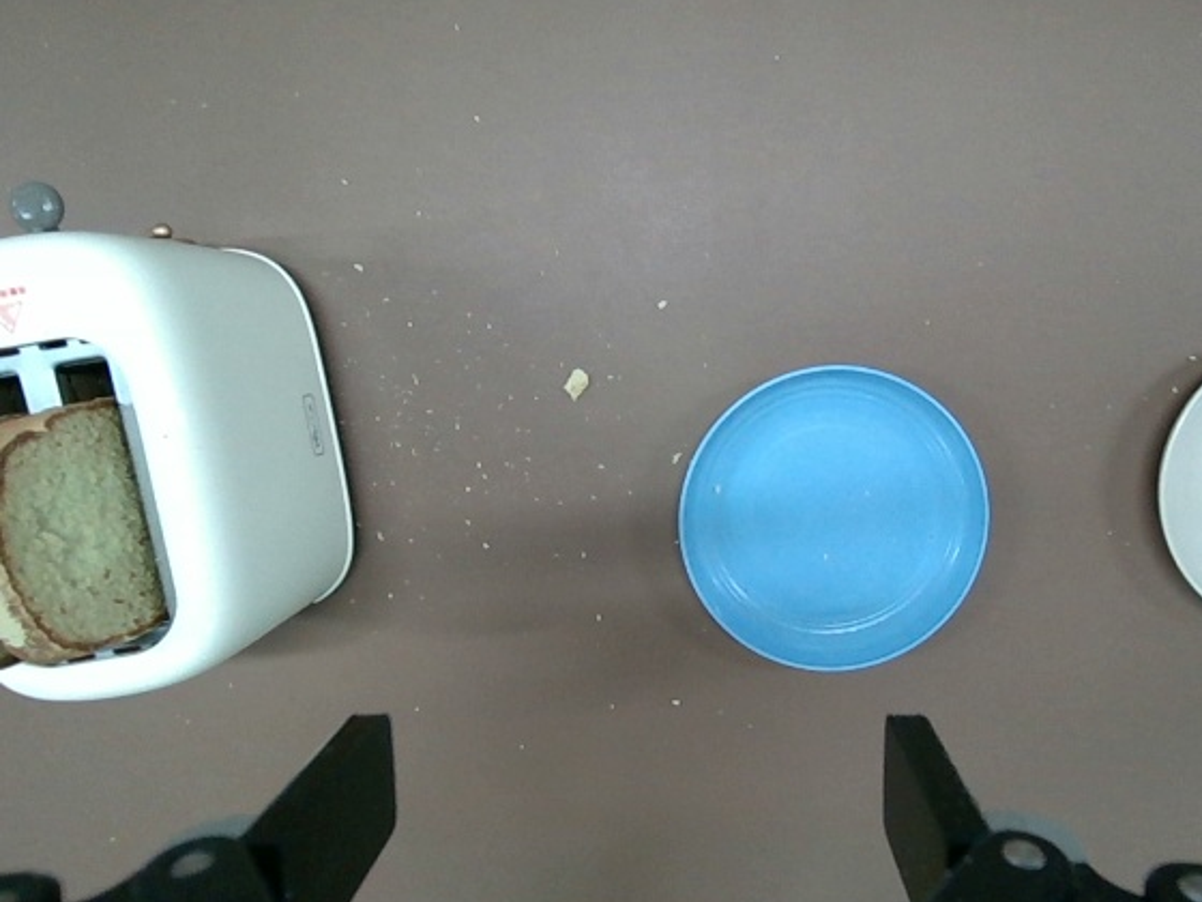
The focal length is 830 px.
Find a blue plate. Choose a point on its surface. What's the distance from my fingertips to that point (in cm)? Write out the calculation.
Where the fingertips would meet: at (641, 732), depth ~ 16.4 cm
Blue plate: at (831, 516), depth ~ 55.0 cm
Ahead = object depth - fingertip depth = 55.0 - 16.4 = 38.6 cm
Right of the fingertips ~ 10.1 cm
Down from the fingertips ~ 0.3 cm
Total distance = sqrt(ahead**2 + right**2 + down**2) = sqrt(38.6**2 + 10.1**2 + 0.3**2) = 39.9 cm
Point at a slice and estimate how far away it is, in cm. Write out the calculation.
Pixel: (78, 568)
Opposite edges: (38, 416), (89, 651)
Size in the image = sqrt((89 - 38)**2 + (651 - 416)**2) = 240 px
Physical size ~ 11.3 cm
Depth = focal length * physical size / size in the image = 830 * 11.3 / 240 = 39.1 cm
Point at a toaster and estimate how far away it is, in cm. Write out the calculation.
Pixel: (194, 333)
Opposite edges: (177, 241), (177, 681)
Size in the image = 681 - 241 = 440 px
Physical size ~ 22.0 cm
Depth = focal length * physical size / size in the image = 830 * 22.0 / 440 = 41.5 cm
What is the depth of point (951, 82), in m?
0.53
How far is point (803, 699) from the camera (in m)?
0.57
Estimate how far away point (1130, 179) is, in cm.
53.3
